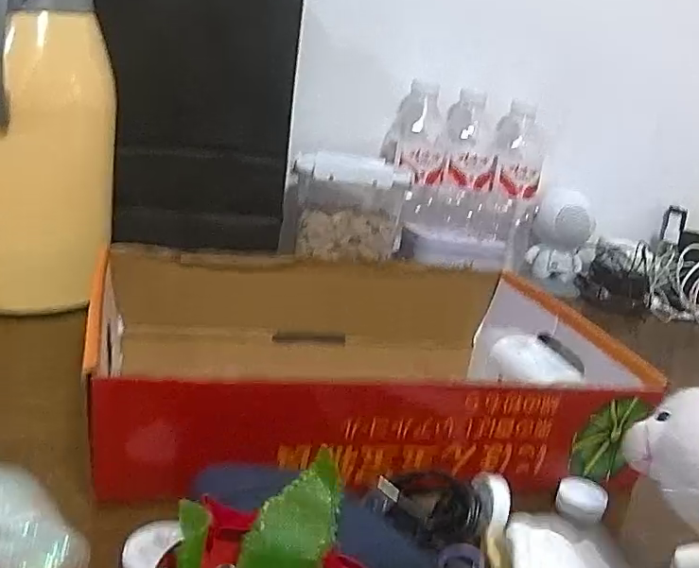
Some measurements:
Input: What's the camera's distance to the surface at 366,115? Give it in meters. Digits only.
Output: 0.822
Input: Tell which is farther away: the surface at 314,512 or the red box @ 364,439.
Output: red box @ 364,439
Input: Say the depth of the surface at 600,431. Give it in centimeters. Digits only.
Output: 37.8
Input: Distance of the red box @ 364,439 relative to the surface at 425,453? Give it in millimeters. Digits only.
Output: 36
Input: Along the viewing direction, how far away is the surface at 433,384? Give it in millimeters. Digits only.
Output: 334
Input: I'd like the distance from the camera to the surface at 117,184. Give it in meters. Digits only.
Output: 0.672
